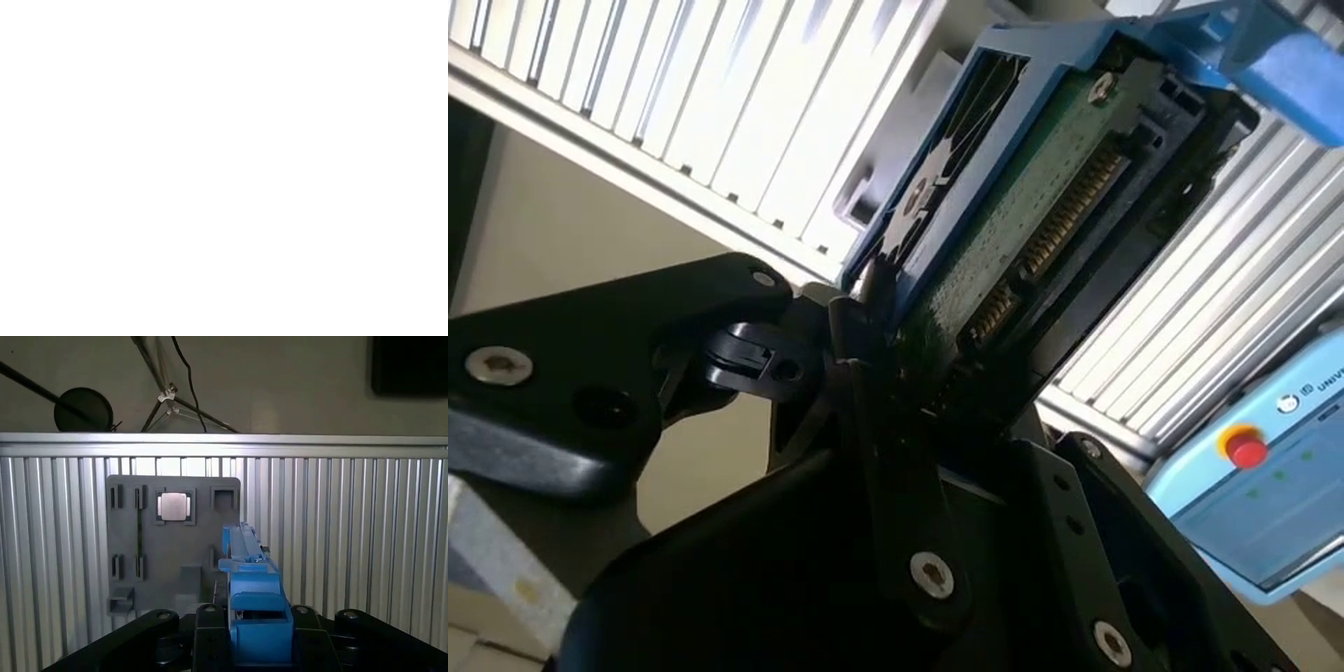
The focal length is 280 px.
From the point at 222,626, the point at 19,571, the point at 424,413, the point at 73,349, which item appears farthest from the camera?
the point at 424,413

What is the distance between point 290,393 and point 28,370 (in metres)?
1.18

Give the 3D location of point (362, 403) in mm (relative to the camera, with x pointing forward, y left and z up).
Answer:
(1306, -659, 496)

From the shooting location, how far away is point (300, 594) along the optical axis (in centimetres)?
47.2

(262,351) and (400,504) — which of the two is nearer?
(400,504)

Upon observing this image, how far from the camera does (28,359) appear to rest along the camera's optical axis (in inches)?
47.85

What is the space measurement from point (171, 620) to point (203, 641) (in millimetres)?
21

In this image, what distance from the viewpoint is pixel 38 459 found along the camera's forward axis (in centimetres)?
43.0

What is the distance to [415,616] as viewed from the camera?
1.602ft

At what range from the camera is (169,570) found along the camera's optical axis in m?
0.44

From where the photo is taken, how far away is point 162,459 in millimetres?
446

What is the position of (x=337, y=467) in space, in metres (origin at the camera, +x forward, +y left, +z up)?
(0.470, -0.194, 0.068)

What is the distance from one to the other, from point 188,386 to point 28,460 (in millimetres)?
966

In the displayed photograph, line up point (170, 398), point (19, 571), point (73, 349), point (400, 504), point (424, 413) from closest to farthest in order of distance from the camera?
1. point (19, 571)
2. point (400, 504)
3. point (170, 398)
4. point (73, 349)
5. point (424, 413)

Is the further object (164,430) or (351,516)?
(164,430)

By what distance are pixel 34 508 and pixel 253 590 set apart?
1.456 feet

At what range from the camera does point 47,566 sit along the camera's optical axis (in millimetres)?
436

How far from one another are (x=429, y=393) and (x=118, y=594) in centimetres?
155.9

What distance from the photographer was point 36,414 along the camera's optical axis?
122.9 centimetres

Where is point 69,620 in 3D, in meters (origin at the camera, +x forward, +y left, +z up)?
(0.443, 0.250, -0.182)

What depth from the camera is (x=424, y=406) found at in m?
1.32

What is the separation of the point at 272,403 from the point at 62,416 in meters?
0.93

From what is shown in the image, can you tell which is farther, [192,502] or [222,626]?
[192,502]
